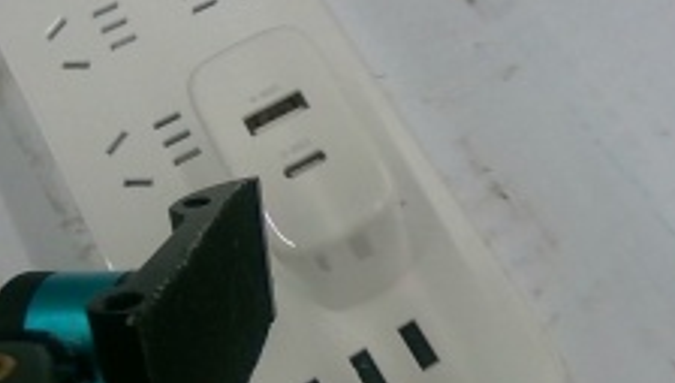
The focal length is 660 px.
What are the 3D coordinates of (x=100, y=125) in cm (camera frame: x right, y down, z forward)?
(-6.3, -1.7, 19.3)

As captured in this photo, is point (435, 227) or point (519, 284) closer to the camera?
point (435, 227)

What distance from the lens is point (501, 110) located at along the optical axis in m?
0.219

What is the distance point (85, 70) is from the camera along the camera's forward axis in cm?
20.1

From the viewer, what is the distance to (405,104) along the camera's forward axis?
0.222m

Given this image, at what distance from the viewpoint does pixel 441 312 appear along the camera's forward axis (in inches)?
6.39

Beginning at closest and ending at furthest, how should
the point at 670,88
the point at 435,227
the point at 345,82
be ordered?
the point at 435,227, the point at 345,82, the point at 670,88

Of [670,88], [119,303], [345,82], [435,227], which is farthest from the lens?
[670,88]

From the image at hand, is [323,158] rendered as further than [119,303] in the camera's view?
Yes

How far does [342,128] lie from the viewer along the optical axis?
0.185m

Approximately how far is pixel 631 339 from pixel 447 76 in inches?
4.16

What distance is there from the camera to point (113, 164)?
0.188 m

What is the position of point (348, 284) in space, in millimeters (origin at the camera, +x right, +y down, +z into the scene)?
(3, 24, 168)

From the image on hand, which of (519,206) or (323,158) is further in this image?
(519,206)

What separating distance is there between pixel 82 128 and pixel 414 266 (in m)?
0.098

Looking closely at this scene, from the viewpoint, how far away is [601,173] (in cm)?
20.6

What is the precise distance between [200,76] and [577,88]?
0.401 ft

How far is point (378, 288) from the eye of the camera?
166 mm

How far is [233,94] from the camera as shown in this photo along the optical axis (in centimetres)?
19.1

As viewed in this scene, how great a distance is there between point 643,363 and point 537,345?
4.9cm

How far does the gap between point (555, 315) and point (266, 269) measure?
0.351ft

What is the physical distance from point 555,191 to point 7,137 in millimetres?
176

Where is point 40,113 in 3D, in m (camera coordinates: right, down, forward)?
(-0.080, -0.021, 0.197)
